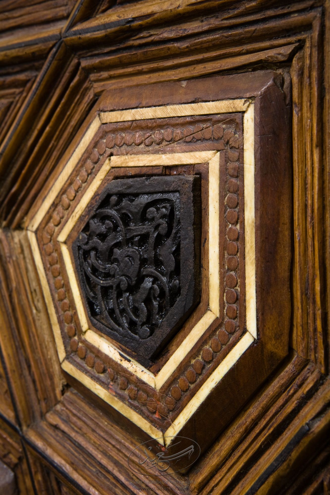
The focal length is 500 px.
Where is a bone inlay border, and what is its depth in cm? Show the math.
Location: (213, 255)
Edges: (149, 433), (174, 106)
Span in the image = sqrt((174 - 149)**2 + (433 - 106)**2) = 328 px
Physical span ~ 11.7 cm
Depth = focal length * physical span / span in the image = 500 * 11.7 / 328 = 17.8 cm
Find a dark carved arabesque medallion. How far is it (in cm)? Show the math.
Location: (141, 259)
Edges: (128, 348), (153, 177)
Span in the image = sqrt((153 - 128)**2 + (348 - 177)**2) = 173 px
Physical span ~ 6.4 cm
Depth = focal length * physical span / span in the image = 500 * 6.4 / 173 = 18.5 cm
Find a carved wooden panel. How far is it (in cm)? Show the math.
Location: (224, 247)
Edges: (143, 428), (200, 83)
Span in the image = sqrt((200 - 143)**2 + (428 - 83)**2) = 350 px
Physical span ~ 12.6 cm
Depth = focal length * physical span / span in the image = 500 * 12.6 / 350 = 18.0 cm
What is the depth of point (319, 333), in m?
0.158
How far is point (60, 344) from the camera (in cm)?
21.7
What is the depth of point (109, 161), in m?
0.196
